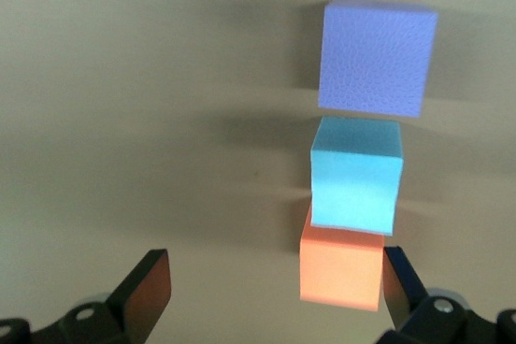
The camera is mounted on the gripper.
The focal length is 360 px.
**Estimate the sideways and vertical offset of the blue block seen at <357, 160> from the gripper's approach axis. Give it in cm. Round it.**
Right by 5 cm, up by 3 cm

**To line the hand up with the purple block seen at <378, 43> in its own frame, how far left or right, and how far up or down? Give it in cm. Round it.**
Right by 5 cm, up by 10 cm

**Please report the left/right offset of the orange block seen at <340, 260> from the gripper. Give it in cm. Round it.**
Right by 4 cm

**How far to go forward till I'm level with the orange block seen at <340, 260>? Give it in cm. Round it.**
10 cm

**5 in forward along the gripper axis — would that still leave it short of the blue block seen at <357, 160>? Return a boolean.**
False

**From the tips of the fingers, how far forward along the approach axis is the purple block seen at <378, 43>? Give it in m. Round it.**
0.05 m

